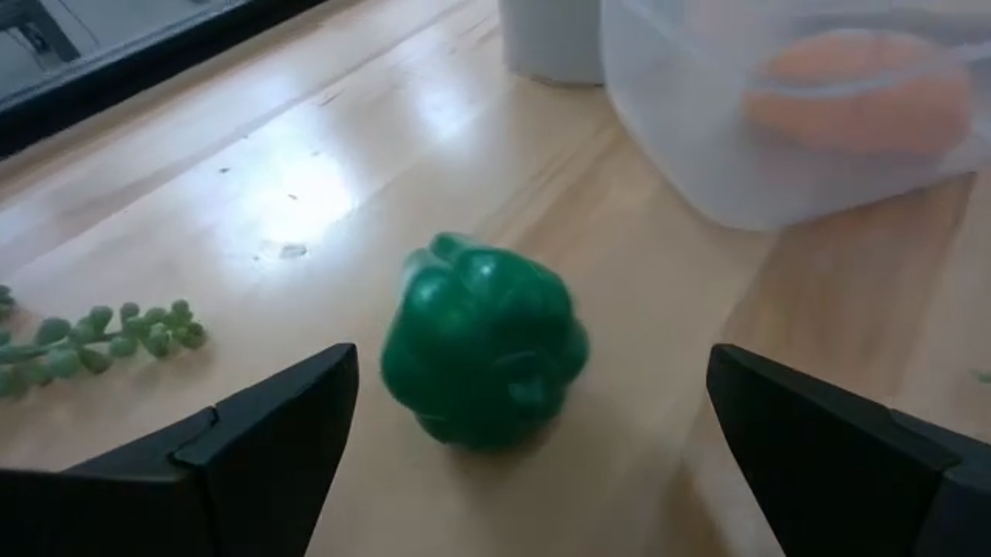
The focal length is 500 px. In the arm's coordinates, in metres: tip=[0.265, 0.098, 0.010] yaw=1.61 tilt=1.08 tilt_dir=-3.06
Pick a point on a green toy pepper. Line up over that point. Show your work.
Green toy pepper: pixel (483, 348)
Where the gripper would land: (544, 370)
Gap right in the picture ~ -0.012 m
Gap up in the picture ~ -0.001 m
Picture right, in the arm's axes = (cos(yaw), sin(yaw)) = (cos(1.61), sin(1.61)) = (-0.039, 0.999)
Picture up, in the arm's axes = (-sin(yaw), cos(yaw)) = (-0.999, -0.039)
Move = gap right * picture right + gap up * picture up = -0.012 * (-0.039, 0.999) + (-0.001) * (-0.999, -0.039) = (0.001, -0.012) m
New position = tip + move = (0.265, 0.098) + (0.001, -0.012) = (0.266, 0.086) m
Distance to move = sqrt(0.001**2 + (-0.012)**2) = 0.012 m
Lined up before the move (within 0.02 m)? 0.012 < 0.02, so yes
